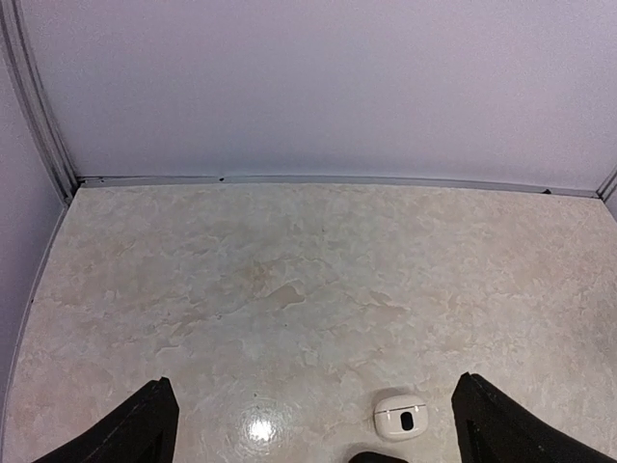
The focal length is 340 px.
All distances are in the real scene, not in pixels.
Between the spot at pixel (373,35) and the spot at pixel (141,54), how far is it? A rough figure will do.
Estimated: 299 mm.
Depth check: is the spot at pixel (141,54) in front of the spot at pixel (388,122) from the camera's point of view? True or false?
true
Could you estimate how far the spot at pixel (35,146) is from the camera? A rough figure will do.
I'd say 398 mm.
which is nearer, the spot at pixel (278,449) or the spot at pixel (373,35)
The spot at pixel (278,449) is closer.
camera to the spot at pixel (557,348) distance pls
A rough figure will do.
Somewhere near 366 mm.
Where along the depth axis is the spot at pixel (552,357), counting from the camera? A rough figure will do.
Close to 357 mm.
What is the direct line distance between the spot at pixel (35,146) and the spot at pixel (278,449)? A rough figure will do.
Around 535 mm.
